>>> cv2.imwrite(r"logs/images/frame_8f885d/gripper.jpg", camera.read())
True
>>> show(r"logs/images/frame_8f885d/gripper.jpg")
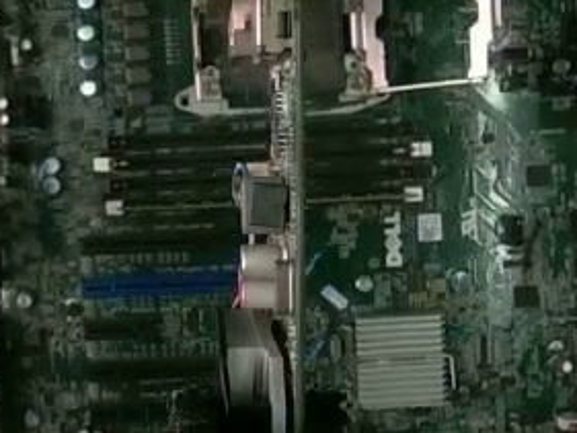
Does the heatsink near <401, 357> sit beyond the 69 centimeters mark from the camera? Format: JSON {"answer": false}
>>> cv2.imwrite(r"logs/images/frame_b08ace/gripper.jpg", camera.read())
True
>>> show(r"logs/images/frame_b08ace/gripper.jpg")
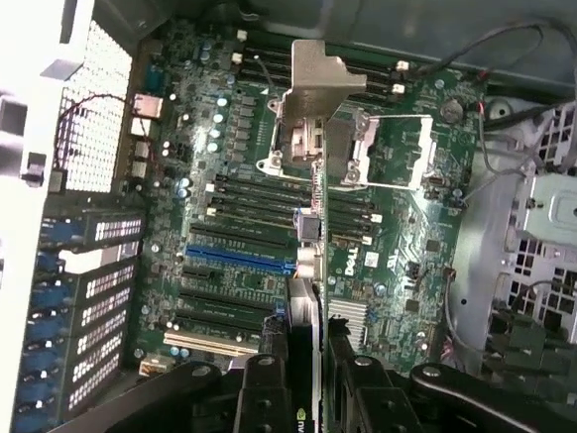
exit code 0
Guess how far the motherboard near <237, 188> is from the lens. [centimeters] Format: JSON {"answer_cm": 35.5}
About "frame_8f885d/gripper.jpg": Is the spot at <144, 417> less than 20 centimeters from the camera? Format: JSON {"answer": false}
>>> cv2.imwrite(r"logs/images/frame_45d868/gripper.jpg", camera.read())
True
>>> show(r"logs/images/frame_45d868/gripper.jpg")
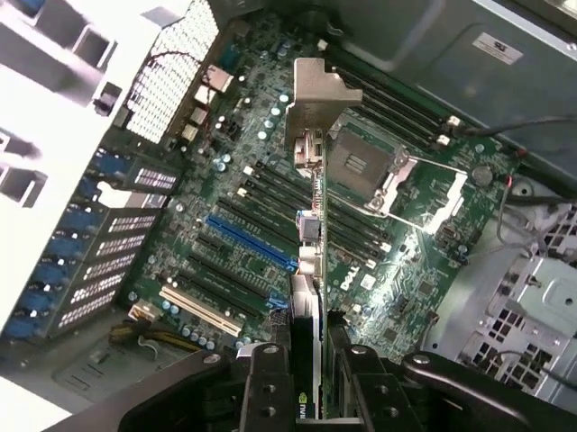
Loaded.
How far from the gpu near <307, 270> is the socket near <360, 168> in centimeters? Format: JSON {"answer_cm": 21.4}
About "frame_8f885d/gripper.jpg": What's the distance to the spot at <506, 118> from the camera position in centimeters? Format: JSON {"answer_cm": 39.8}
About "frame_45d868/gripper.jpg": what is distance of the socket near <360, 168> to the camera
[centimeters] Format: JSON {"answer_cm": 34.7}
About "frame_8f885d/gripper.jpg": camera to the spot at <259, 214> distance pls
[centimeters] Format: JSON {"answer_cm": 15.2}
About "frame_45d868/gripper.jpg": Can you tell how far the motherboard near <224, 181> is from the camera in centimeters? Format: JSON {"answer_cm": 34.7}
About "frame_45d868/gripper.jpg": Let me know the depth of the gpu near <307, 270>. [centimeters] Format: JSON {"answer_cm": 15.5}
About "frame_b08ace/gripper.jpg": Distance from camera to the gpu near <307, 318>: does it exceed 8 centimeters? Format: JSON {"answer": true}
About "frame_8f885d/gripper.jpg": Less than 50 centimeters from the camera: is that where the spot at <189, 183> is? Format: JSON {"answer": true}
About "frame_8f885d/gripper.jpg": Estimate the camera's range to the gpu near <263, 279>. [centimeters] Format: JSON {"answer_cm": 15.5}
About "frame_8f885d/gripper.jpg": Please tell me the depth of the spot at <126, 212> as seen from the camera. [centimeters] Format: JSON {"answer_cm": 36.4}
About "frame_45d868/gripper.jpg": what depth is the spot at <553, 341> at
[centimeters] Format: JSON {"answer_cm": 29.0}
